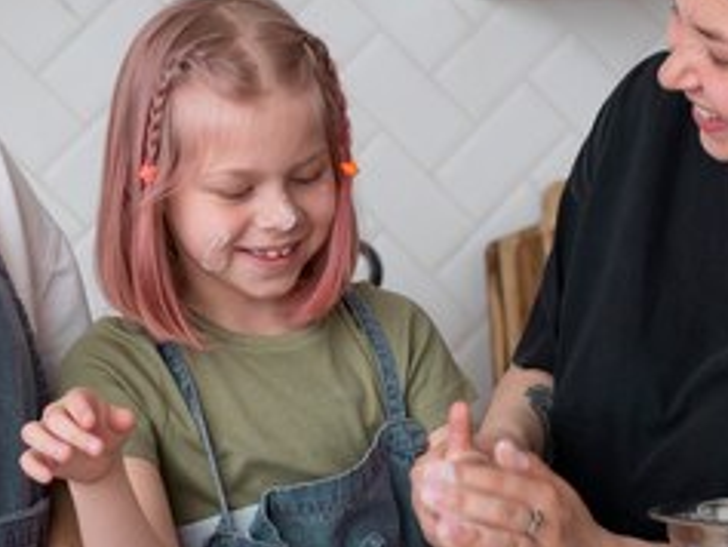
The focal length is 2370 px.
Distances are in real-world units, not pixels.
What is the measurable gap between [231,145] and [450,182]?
1.57 m

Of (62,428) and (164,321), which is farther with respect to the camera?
(164,321)

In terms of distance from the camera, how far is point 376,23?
341cm

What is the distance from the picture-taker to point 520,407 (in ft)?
6.56

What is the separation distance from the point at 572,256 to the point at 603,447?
193 millimetres

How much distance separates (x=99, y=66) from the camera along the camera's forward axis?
331 cm

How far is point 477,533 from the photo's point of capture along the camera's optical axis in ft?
5.22

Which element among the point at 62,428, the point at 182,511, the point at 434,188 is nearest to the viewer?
the point at 62,428

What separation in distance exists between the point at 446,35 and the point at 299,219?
159 cm

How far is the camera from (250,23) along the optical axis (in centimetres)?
193

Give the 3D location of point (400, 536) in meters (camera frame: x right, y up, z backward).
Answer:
(0.03, -0.21, -1.92)

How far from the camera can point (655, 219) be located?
1.97m

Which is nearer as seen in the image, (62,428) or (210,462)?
(62,428)

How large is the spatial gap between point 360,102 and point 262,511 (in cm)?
163

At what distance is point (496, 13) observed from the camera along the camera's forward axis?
3.45 m

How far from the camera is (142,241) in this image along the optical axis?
1891mm

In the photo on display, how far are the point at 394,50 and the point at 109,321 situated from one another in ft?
5.13

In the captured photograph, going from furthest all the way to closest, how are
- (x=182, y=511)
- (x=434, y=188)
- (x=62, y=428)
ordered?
(x=434, y=188) > (x=182, y=511) > (x=62, y=428)

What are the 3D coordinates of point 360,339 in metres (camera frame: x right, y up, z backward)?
(0.00, -0.06, -2.00)

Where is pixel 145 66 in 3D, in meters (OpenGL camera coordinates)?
(-0.18, 0.17, -1.93)

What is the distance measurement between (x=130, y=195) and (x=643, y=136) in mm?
437

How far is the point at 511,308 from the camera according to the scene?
328 centimetres
